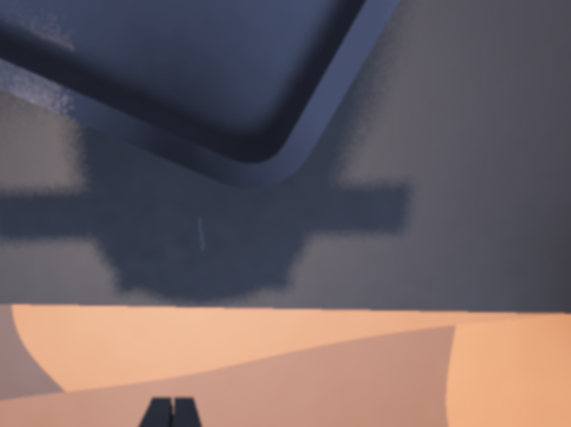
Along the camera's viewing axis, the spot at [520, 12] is 5.0 inches out.
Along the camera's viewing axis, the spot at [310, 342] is 6.3 inches out.
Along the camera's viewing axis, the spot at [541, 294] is 6.3 inches out.
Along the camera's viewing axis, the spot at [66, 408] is 6.4 inches out.
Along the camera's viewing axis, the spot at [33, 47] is 4.5 inches out.
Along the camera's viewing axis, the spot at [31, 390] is 6.3 inches out.
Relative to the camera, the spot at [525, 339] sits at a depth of 6.6 inches.
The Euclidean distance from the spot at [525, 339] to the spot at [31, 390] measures 5.0 inches.
